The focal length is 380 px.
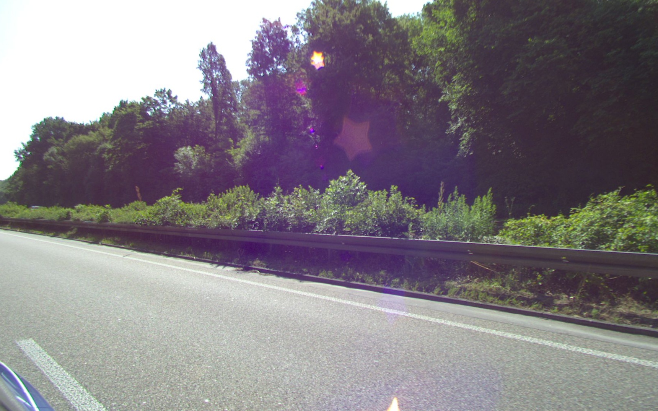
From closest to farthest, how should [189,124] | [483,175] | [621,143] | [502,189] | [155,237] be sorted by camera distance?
[155,237] → [621,143] → [502,189] → [483,175] → [189,124]

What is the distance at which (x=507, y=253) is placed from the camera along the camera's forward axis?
5812 mm

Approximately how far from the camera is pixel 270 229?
30.8ft

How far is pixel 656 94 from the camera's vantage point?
1565cm

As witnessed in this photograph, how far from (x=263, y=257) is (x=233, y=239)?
125 centimetres

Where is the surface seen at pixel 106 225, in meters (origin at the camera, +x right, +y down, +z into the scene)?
(-9.69, 0.85, 16.63)

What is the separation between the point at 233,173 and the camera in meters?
40.1

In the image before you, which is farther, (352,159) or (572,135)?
(352,159)

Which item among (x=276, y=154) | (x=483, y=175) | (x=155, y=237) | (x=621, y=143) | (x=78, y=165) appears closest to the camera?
(x=155, y=237)

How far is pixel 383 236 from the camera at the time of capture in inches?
320

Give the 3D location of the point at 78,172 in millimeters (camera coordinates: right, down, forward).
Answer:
(-42273, -5414, 64207)

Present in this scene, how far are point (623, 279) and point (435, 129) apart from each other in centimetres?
2965

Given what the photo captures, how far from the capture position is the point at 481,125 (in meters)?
23.1

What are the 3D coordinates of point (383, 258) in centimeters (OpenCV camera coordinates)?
(115, 108, 808)

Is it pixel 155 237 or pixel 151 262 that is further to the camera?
pixel 155 237

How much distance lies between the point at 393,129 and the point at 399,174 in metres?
4.76

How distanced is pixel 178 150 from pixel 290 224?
5050 cm

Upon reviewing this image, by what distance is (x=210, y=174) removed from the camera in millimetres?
42381

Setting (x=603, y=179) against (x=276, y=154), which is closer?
(x=603, y=179)

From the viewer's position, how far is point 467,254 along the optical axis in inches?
244

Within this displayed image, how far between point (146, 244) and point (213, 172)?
29.5 m

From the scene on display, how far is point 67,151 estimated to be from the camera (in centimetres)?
6636

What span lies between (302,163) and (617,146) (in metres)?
20.9
